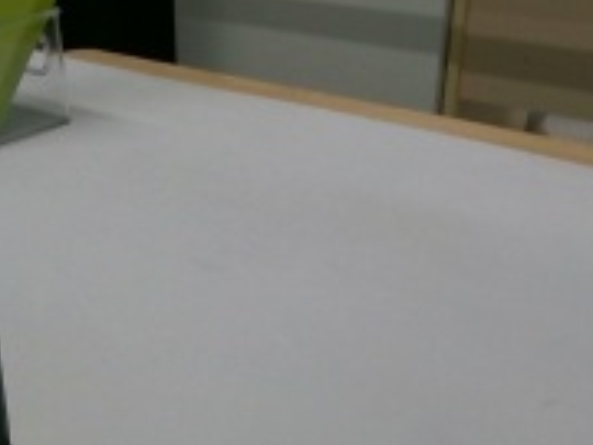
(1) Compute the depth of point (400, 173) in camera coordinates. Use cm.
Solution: about 41.1 cm
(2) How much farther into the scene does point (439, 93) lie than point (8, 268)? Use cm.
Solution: about 126.1 cm
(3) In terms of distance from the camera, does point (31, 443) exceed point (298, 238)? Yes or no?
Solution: no
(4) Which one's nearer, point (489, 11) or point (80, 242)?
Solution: point (80, 242)
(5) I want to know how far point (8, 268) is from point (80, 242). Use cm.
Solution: about 3.6 cm
